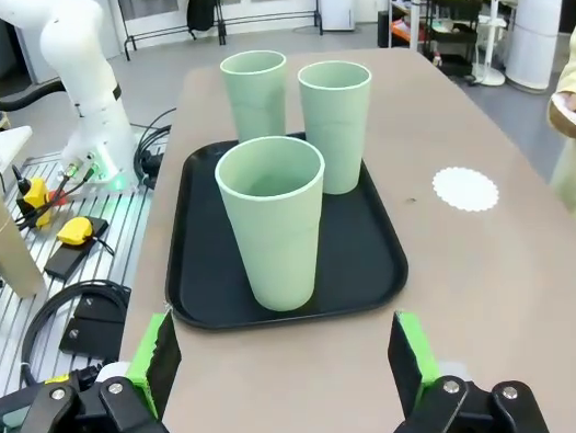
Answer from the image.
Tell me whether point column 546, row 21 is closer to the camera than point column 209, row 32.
yep
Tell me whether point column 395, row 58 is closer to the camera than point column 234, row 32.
yep
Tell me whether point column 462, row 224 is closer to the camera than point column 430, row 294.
nope
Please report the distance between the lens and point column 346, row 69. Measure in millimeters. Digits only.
474
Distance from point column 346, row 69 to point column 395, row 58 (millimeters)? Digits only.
509
